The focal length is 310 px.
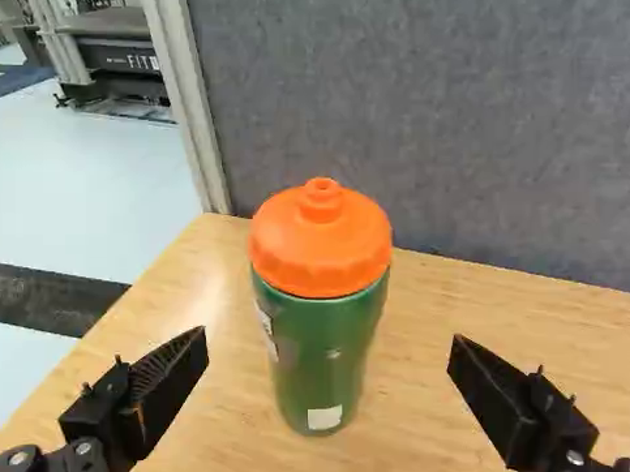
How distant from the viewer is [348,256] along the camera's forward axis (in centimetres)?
12.8

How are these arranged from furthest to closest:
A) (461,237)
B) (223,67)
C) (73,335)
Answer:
(73,335) > (461,237) > (223,67)

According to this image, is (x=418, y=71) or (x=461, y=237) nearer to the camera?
(x=418, y=71)

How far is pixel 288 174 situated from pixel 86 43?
294.0 cm

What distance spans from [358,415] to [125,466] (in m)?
0.206

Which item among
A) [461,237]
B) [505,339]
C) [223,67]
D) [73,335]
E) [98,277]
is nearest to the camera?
[505,339]

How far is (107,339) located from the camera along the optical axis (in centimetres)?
32.4

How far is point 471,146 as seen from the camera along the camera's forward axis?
1.152ft

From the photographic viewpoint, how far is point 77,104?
2.844 metres

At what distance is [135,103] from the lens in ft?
9.662

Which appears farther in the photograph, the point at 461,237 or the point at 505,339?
the point at 461,237

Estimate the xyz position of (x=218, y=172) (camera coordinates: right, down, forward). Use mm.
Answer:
(-135, -87, 456)

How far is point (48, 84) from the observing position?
3505 mm

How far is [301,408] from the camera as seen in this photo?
20.5cm

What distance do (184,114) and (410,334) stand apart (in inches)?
15.03

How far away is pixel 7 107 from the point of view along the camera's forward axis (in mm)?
2983

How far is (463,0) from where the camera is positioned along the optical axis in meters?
0.286

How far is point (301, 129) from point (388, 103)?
0.107 metres

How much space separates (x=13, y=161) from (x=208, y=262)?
2.626 meters

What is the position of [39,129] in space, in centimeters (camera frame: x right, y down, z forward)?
(-214.2, -81.8, 257.1)

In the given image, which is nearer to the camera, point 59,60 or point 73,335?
point 73,335

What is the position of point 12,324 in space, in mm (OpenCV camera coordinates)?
(-1140, 333, 1166)

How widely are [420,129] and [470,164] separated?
2.81 inches
